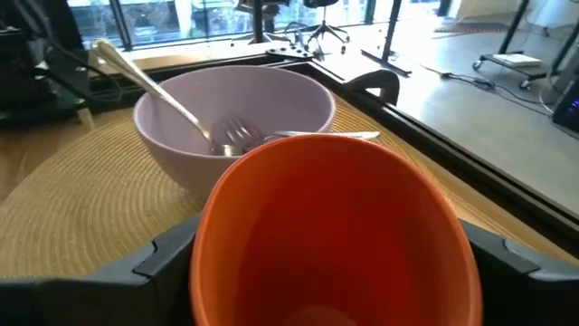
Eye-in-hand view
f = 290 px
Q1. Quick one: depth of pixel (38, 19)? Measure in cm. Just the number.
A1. 31.4

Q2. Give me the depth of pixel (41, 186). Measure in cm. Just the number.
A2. 24.9

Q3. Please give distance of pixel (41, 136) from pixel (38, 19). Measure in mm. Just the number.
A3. 126

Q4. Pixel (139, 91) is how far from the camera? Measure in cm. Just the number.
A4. 37.4

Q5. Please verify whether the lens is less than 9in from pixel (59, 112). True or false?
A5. False.

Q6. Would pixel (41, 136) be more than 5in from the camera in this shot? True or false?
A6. True.

